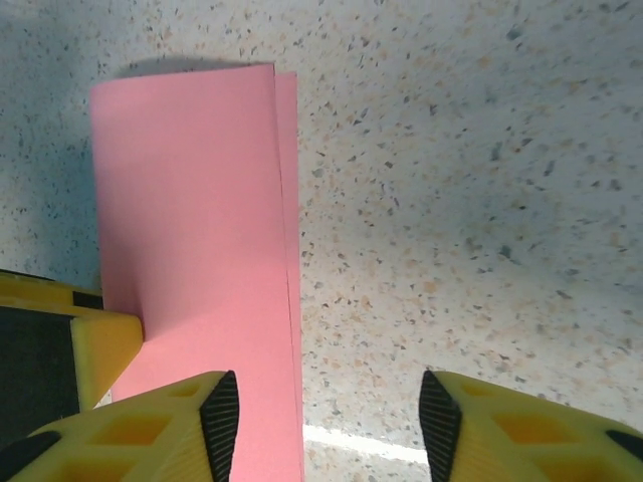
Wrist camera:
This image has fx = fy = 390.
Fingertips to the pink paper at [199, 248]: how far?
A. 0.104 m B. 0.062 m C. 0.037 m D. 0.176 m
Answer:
A
